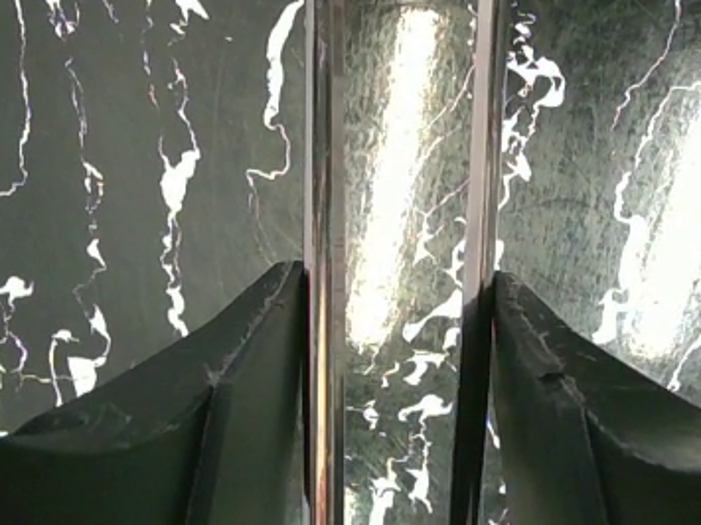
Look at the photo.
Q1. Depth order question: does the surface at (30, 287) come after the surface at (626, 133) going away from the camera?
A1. Yep

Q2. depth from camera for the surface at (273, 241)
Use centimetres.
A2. 31.1 cm

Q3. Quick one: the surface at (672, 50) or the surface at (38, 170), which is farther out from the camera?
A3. The surface at (38, 170)

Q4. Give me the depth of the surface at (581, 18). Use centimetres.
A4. 24.7 cm

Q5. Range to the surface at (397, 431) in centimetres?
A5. 32.9 cm

